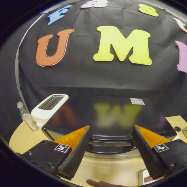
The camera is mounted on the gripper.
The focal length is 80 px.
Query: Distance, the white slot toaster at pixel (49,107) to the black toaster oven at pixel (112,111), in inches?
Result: 10.6 in
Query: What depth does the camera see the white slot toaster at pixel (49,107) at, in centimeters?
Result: 32.2 cm
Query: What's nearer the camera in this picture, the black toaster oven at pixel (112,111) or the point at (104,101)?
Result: The black toaster oven at pixel (112,111)
